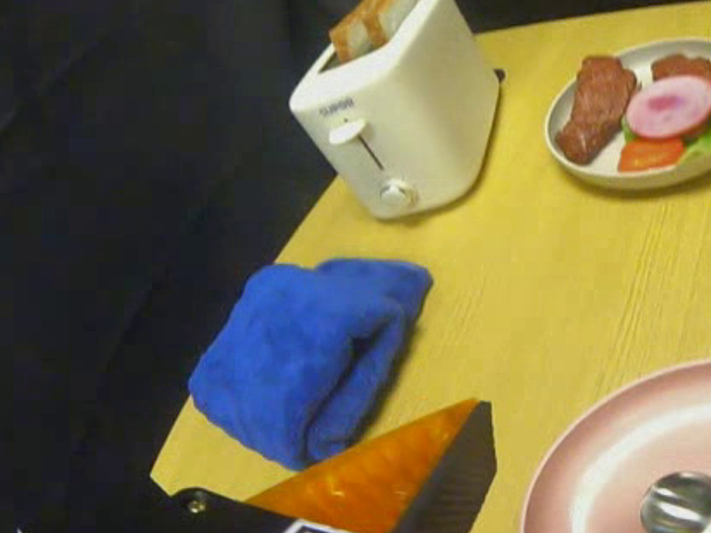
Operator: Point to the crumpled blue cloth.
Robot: (306, 354)
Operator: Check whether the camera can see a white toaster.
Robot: yep
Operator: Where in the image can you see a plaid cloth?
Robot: plaid cloth not found
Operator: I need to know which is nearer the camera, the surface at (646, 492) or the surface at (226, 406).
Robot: the surface at (646, 492)
